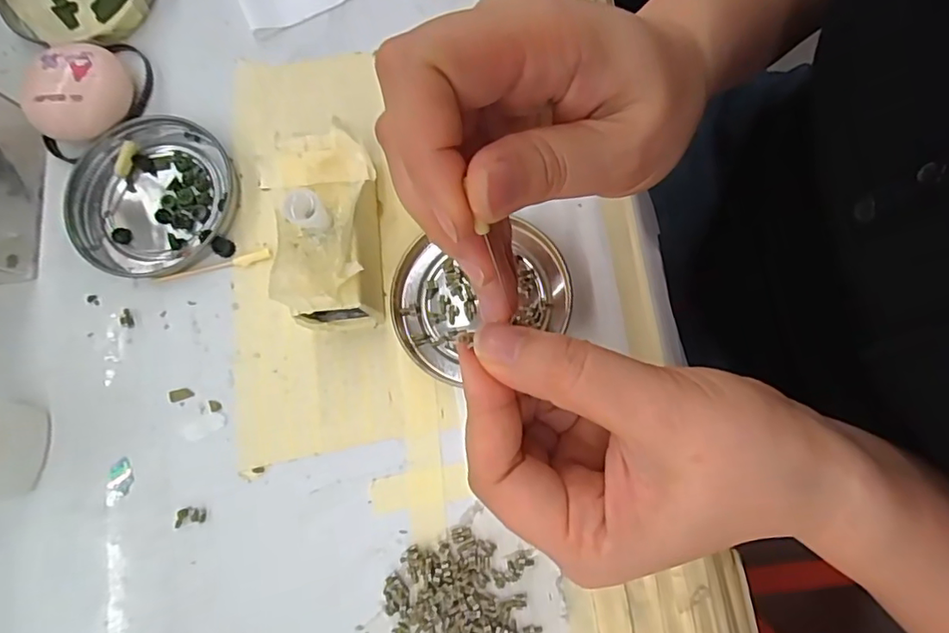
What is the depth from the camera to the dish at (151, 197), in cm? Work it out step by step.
Edges: (64, 197), (239, 197)
True size across the view ≈ 8.4 cm
Size in the image = 239 − 64 = 175 px
Focal length ≈ 560 px
Distance = focal length × true size / size in the image = 560 × 8.4 / 175 = 26.9 cm
